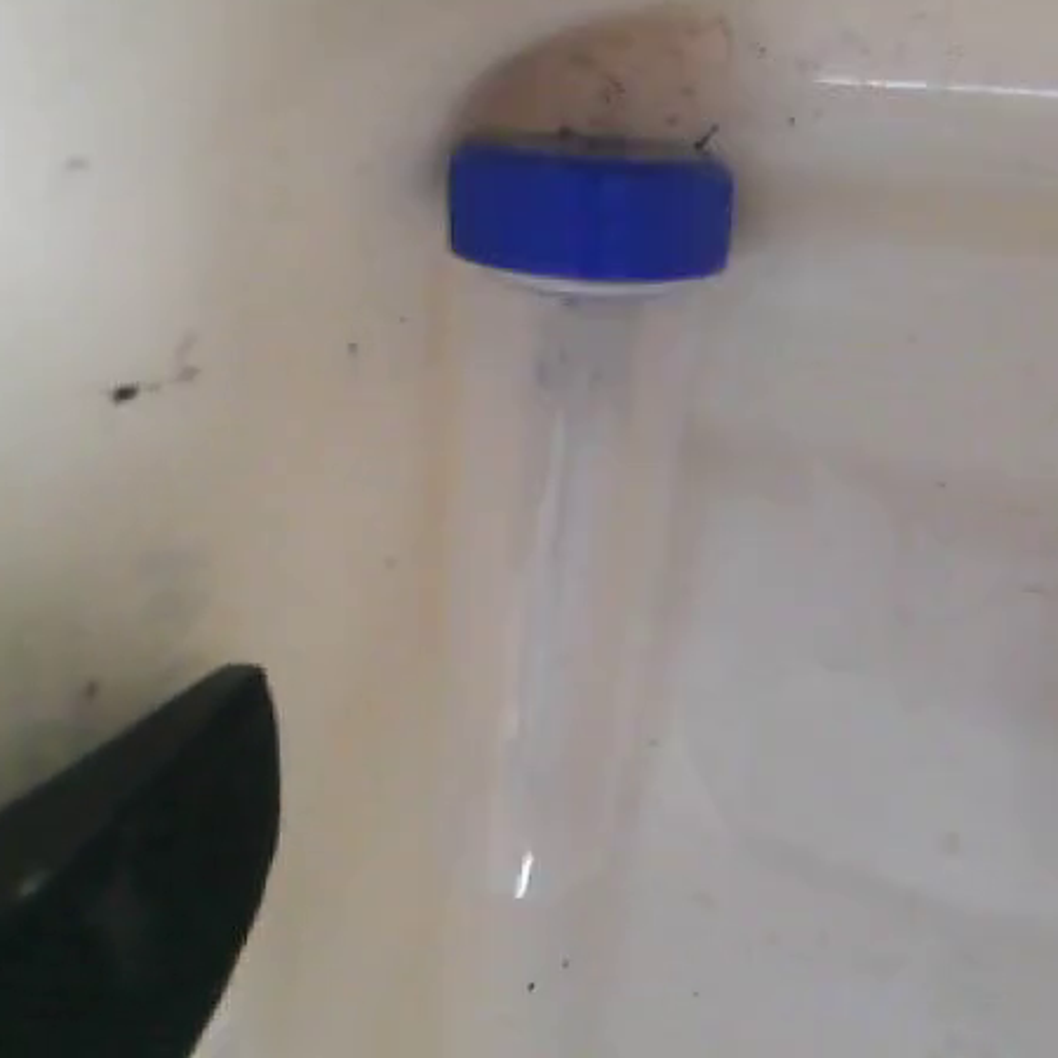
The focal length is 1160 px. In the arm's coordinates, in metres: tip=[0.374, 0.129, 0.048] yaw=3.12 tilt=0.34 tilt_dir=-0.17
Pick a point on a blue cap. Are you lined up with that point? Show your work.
Blue cap: at (588, 210)
Spot straight below the gripper: (787, 597)
Error right in the image ~ -0.017 m
Error up in the image ~ 0.054 m
Image right, in the arm's axes = (cos(yaw), sin(yaw)) = (cos(3.12), sin(3.12)) = (-1.000, 0.022)
Image up, in the arm's axes = (-sin(yaw), cos(yaw)) = (-0.022, -1.000)
Move = error right * image right + error up * image up = -0.017 * (-1.000, 0.022) + 0.054 * (-0.022, -1.000) = (0.016, -0.054) m
Target = tip + move = (0.374, 0.129) + (0.016, -0.054) = (0.390, 0.075) m
Distance to move = sqrt(0.016**2 + (-0.054)**2) = 0.056 m
Lined up (within 0.02 m)? 0.056 >= 0.02, so no
